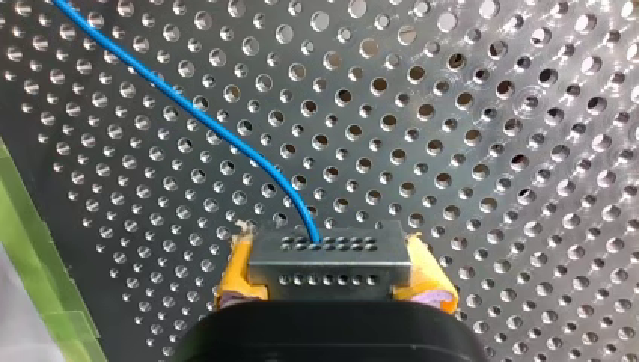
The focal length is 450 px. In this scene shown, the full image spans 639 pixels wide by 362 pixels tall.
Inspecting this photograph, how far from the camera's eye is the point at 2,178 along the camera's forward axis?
304mm

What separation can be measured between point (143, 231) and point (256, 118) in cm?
11.3

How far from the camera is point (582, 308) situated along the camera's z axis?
27.0 centimetres

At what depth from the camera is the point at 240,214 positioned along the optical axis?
284 millimetres

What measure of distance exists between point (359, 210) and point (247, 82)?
97 millimetres

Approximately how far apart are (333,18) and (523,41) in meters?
0.094

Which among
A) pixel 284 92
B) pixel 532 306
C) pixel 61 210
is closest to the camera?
pixel 284 92

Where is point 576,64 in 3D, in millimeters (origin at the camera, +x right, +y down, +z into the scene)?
(124, -63, 222)

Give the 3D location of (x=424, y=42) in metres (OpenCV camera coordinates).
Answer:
(0.052, -0.076, 0.230)

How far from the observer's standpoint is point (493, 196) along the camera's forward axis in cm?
25.3

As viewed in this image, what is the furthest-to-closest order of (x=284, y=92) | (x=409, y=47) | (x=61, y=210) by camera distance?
(x=61, y=210) > (x=284, y=92) > (x=409, y=47)

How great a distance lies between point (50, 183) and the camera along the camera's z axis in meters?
0.299

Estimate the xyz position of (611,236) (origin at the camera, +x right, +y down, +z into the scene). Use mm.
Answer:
(159, 23, 250)

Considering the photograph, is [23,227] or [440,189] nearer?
[440,189]

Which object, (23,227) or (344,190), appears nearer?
(344,190)

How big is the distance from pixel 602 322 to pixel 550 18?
179mm

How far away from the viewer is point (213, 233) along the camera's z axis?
29.2 cm

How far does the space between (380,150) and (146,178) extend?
0.147 meters

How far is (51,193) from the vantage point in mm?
302

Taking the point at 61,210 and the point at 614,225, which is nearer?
the point at 614,225

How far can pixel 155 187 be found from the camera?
287 millimetres

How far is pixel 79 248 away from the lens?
315 mm
